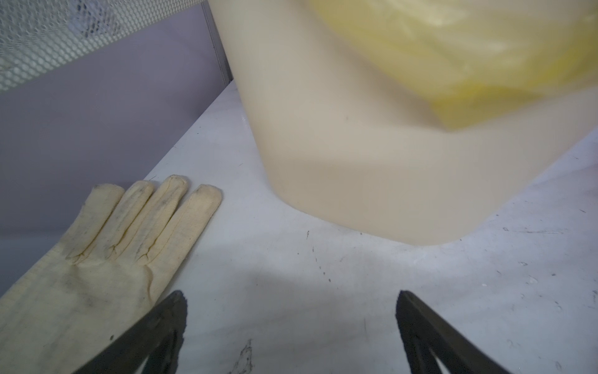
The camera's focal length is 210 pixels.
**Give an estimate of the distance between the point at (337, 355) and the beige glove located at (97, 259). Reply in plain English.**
A string stretched from the point at (337, 355) to the beige glove located at (97, 259) would measure 20 centimetres.

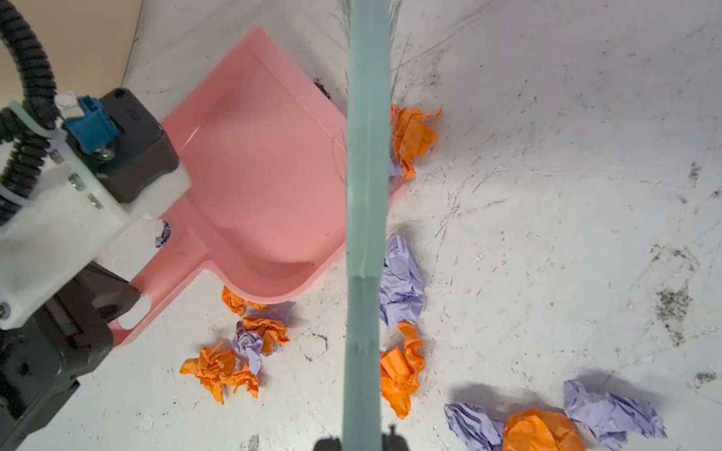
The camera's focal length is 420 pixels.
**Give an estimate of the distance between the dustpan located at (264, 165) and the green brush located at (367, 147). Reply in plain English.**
A string stretched from the dustpan located at (264, 165) to the green brush located at (367, 147) would measure 22 centimetres.

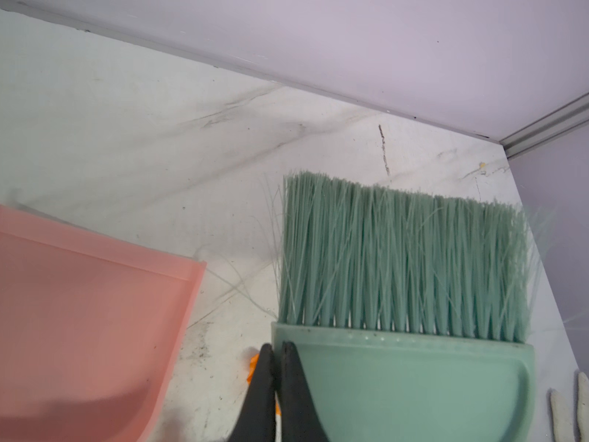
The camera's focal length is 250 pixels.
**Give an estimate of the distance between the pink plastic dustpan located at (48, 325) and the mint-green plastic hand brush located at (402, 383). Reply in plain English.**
A string stretched from the pink plastic dustpan located at (48, 325) to the mint-green plastic hand brush located at (402, 383) would measure 21 centimetres.

